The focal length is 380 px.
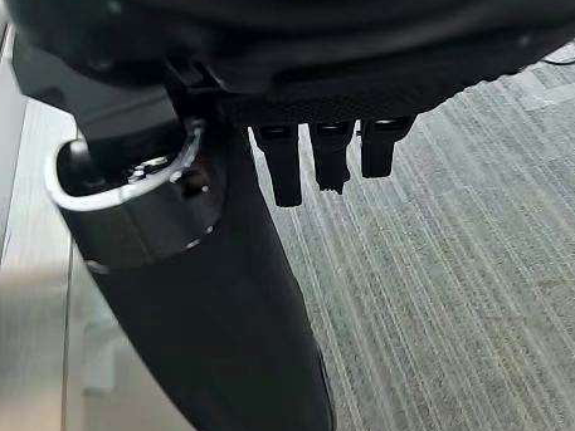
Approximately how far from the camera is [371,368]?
0.610 metres

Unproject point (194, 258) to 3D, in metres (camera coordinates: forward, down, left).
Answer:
(0.074, 0.008, 0.018)

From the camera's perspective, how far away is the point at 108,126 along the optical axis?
66mm

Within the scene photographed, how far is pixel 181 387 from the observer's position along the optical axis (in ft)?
0.276

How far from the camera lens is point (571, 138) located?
77.0 centimetres

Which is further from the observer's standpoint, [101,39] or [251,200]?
[251,200]

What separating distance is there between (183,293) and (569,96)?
1.015 meters

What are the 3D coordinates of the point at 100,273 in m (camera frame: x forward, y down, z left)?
(0.071, 0.011, 0.035)

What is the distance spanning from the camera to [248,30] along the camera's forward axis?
5.1 centimetres

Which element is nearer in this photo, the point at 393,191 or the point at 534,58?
the point at 534,58

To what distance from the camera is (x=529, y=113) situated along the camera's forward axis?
0.823 m

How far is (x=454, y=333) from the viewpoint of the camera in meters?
0.618

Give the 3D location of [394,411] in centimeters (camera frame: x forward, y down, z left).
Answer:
(57.6, 29.6, -16.1)

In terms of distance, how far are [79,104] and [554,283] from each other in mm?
748

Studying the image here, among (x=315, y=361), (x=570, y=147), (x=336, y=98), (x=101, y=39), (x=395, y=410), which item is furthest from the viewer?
(x=570, y=147)

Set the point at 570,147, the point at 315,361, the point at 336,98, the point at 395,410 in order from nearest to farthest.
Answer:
the point at 336,98 < the point at 315,361 < the point at 395,410 < the point at 570,147

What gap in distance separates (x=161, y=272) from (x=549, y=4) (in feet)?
0.247

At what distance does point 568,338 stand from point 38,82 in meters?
0.732

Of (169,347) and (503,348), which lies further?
(503,348)

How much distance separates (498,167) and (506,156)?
0.033 m

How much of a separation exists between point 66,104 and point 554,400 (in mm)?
701

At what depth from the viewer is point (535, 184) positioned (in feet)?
2.401

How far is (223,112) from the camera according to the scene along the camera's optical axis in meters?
0.073
